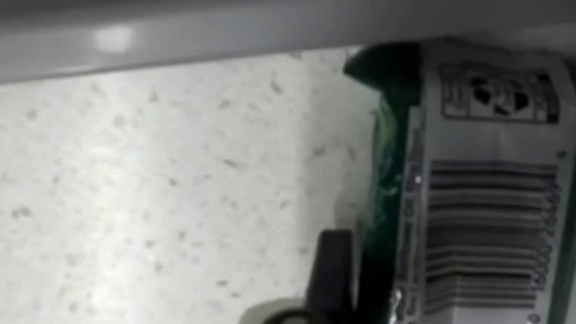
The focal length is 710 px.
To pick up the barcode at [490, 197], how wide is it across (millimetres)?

Probably around 25 mm.

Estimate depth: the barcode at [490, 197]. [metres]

Approximately 0.139 m.

